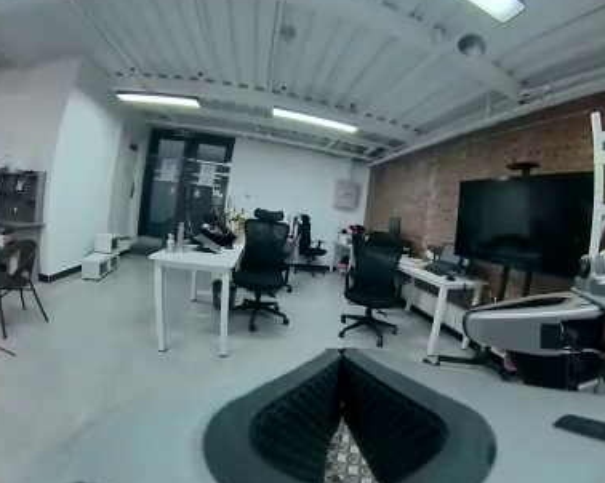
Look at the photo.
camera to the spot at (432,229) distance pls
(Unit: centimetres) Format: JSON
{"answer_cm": 300.5}
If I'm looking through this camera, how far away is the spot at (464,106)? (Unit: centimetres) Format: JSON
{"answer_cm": 244.3}
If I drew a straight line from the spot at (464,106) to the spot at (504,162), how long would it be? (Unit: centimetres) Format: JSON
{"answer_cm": 108.8}
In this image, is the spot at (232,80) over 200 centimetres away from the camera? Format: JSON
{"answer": true}
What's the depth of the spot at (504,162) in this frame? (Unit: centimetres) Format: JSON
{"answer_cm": 191.4}
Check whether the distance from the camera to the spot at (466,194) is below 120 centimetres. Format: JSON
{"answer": false}
